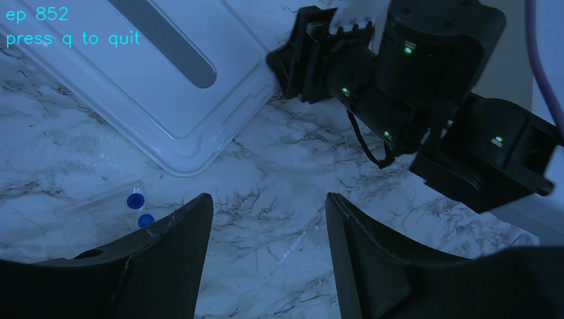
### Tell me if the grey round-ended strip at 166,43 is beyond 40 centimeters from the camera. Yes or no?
No

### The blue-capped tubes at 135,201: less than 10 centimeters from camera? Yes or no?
No

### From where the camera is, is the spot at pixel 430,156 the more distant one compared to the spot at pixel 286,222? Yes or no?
No

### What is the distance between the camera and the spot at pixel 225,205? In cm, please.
Approximately 35.3 centimeters

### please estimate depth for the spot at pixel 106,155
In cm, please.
Approximately 30.0 centimeters

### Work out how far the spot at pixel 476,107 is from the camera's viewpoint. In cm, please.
Approximately 22.7 centimeters

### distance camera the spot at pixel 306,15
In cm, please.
Approximately 25.6 centimeters

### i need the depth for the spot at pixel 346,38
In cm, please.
Approximately 27.8 centimeters

